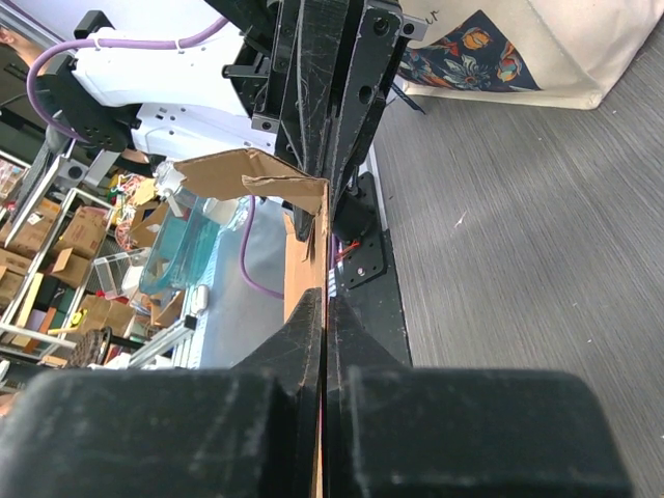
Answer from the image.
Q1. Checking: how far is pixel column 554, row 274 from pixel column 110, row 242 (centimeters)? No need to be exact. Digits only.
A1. 433

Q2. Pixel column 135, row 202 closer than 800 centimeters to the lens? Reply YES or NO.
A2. YES.

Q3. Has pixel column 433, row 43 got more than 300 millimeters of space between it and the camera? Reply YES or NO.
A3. YES.

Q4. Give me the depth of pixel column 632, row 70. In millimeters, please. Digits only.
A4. 414

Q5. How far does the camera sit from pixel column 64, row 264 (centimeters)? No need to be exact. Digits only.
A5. 334

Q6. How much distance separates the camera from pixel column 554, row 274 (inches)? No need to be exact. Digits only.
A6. 15

